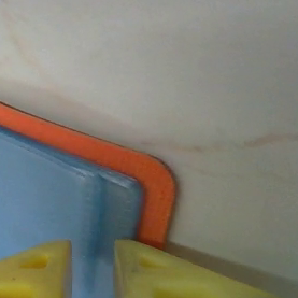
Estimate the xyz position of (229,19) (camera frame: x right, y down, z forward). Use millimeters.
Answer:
(14, -22, 74)

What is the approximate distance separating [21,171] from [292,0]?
0.233 feet

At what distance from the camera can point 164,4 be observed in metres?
0.077

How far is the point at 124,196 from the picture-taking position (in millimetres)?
94

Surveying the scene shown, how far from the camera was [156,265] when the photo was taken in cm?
8.4

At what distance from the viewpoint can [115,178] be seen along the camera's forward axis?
0.094 m

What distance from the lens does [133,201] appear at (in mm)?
94

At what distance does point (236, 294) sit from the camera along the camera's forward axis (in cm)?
7.4

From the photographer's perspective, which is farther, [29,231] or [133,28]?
[29,231]

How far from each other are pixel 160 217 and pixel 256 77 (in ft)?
0.122

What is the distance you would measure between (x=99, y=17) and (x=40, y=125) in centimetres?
3.1

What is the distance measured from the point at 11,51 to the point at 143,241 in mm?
54

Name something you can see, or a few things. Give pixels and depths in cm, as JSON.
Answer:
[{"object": "raised blue sleeve leaf", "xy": [111, 196], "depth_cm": 9.5}]

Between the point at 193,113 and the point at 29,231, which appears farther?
the point at 29,231

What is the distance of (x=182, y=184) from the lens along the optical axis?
0.301 ft

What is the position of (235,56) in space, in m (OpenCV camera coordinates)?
(0.015, -0.016, 0.076)

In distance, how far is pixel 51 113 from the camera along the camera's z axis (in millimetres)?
99
